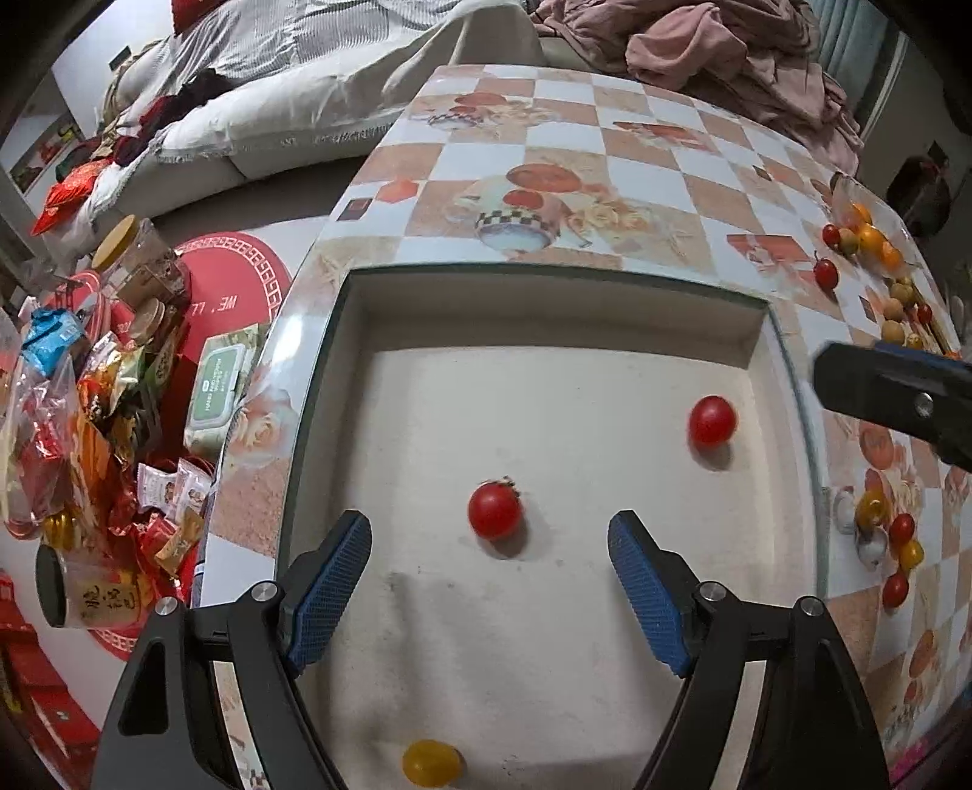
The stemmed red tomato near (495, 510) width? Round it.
2 cm
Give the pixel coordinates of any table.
(656, 200)
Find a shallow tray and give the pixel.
(547, 273)
